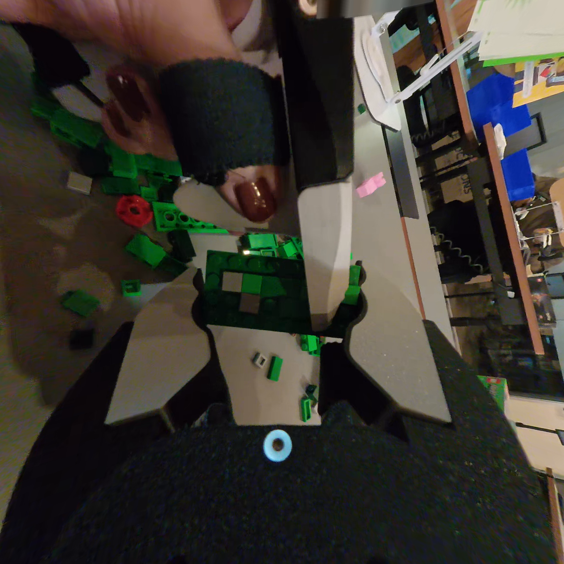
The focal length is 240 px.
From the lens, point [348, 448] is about 49 mm away.
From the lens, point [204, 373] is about 69 mm away.
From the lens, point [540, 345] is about 1196 mm away.
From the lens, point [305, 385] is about 191 mm away.
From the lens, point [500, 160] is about 1220 mm away.
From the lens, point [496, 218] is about 1318 mm away.
